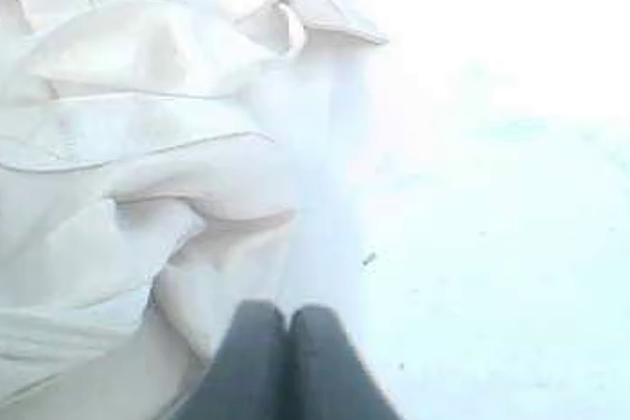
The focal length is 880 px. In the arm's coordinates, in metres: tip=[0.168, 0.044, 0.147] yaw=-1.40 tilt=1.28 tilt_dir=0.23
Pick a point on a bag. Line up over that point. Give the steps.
Bag: pixel (4, 196)
Going straight down, the gripper lands: below the picture
Error right in the picture ≈ -0.106 m
Error up in the picture ≈ 0.143 m
Picture right, in the arm's axes = (cos(yaw), sin(yaw)) = (cos(-1.40), sin(-1.40)) = (0.170, -0.985)
Picture up, in the arm's axes = (-sin(yaw), cos(yaw)) = (0.985, 0.170)
Move = error right × picture right + error up × picture up = -0.106 × (0.170, -0.985) + 0.143 × (0.985, 0.170) = (0.123, 0.129) m
Target = tip + move = (0.168, 0.044) + (0.123, 0.129) = (0.291, 0.173) m
Distance to move = √(0.123² + 0.129²) = 0.178 m
Already lined up (within 0.02 m)? 0.178 ≥ 0.02, so no
